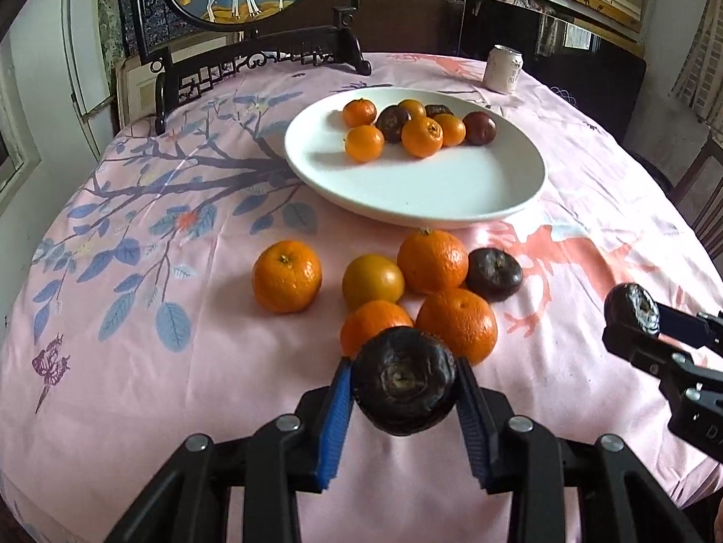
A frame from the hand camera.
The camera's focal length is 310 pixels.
Operator: If this photo were cut into a left photo and a right photo, which one, right or left, would the pink printed cloth located at (140,341) mostly be missing from?
Robot: Right.
Operator: Facing the lens head-on, would the drink can located at (503,66) be off to your right or left?
Robot: Left.
Operator: Zoomed in at the top of this image and scrolling down, which of the dark wrinkled fruit located at (404,374) or the drink can located at (503,66) comes into view first?
Robot: The drink can.
Operator: If a second camera were placed far out along the first camera's view direction, facing back at it, which object would it see as closer, the dark wrinkled fruit located at (404,374) or the drink can located at (503,66)?
Robot: The drink can.
